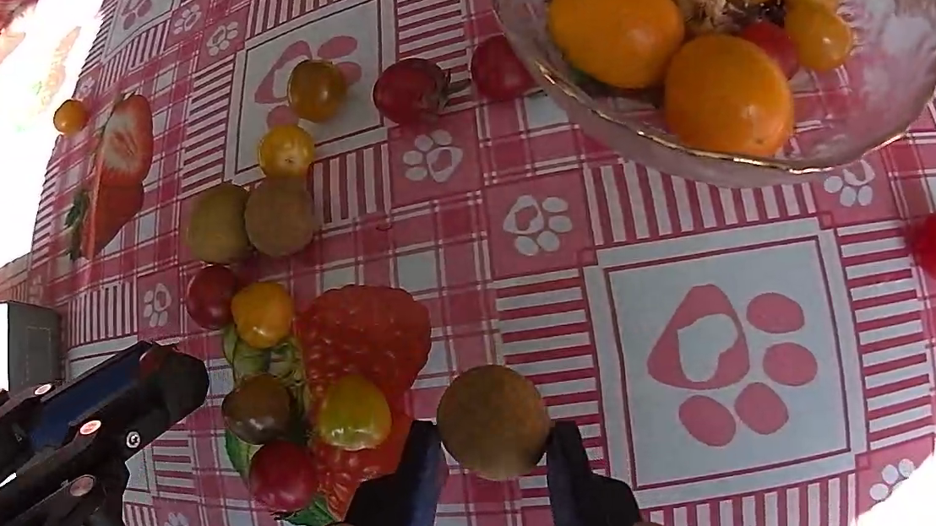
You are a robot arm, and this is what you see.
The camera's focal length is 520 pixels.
In a selfie-style mirrored version of this photo, is the red cherry tomato @ (280, 469) on the left side?

no

Which side of the photo is the brown round fruit @ (280, 217) on, right or left?

left

Which piece, right or left, would the brownish round fruit @ (492, 411) land in if the picture were sliced top to bottom at a point between the brownish round fruit @ (492, 411) and the red cherry tomato @ (280, 469)?

right

Poking the brown round fruit @ (280, 217) so it moves away from the image's vertical centre line: right or left side?

right

